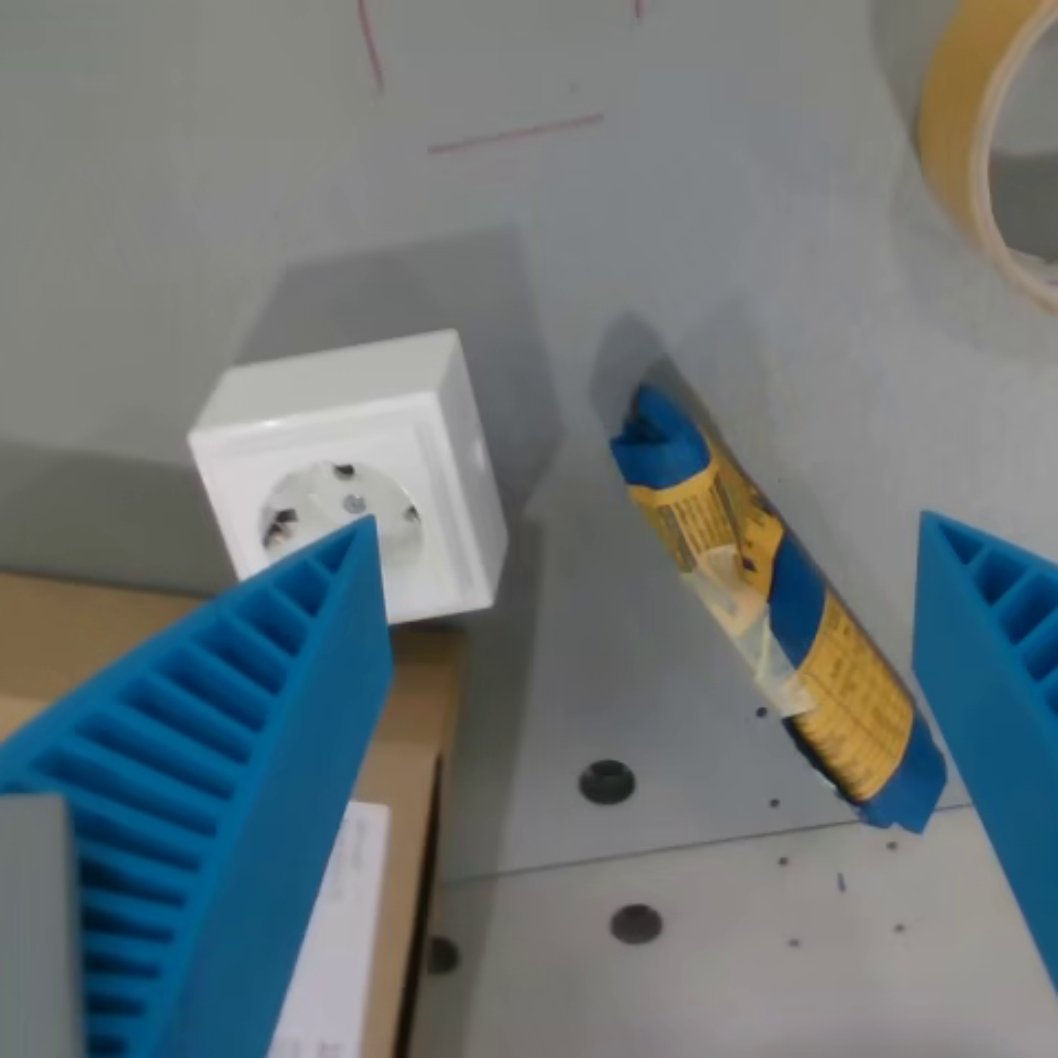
> the depth at the grey table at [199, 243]?
approximately 13.4 inches
> how far away is the cardboard box at [67, 662] from the blue bag at [768, 611]
approximately 7.3 inches
> How far is the white socket at [353, 474] from the counter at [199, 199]?
approximately 3.1 inches
